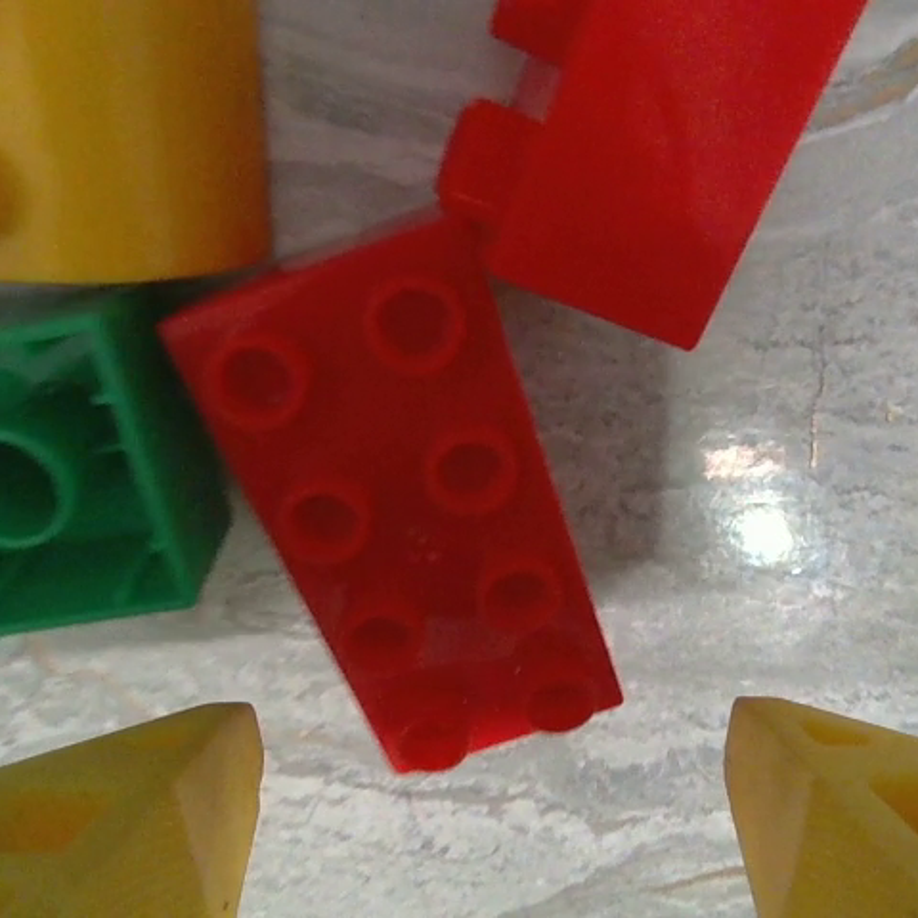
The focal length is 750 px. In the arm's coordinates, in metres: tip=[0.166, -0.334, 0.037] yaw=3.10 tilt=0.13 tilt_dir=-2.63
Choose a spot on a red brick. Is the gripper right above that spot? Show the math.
Red brick: at (414, 500)
Where the gripper would land: (489, 735)
Gap right in the image ≈ -0.008 m
Gap up in the image ≈ 0.034 m
Image right, in the arm's axes = (cos(yaw), sin(yaw)) = (cos(3.10), sin(3.10)) = (-0.999, 0.042)
Image up, in the arm's axes = (-sin(yaw), cos(yaw)) = (-0.042, -0.999)
Move = gap right · image right + gap up · image up = -0.008 · (-0.999, 0.042) + 0.034 · (-0.042, -0.999) = (0.007, -0.034) m
Goal = tip + move = (0.166, -0.334) + (0.007, -0.034) = (0.173, -0.368) m
Length of the move = √(0.007² + (-0.034)²) = 0.035 m
Lined up (within 0.02 m)? 0.035 ≥ 0.02, so no
